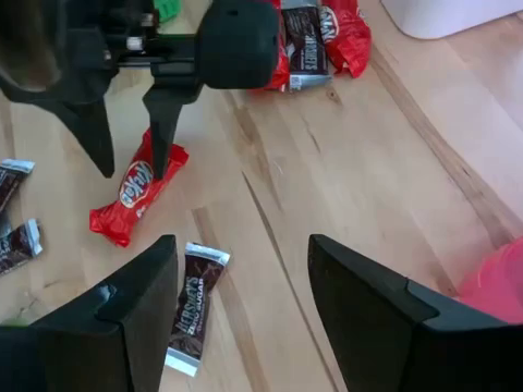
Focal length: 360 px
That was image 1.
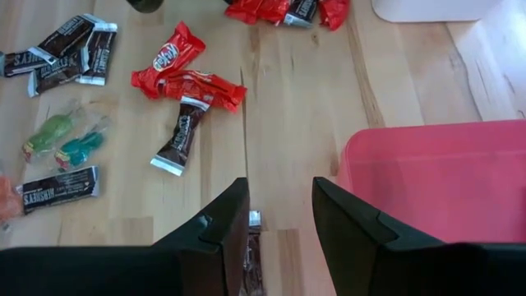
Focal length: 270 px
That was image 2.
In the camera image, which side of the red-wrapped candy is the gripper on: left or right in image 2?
Right.
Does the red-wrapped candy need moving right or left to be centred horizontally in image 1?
Right.
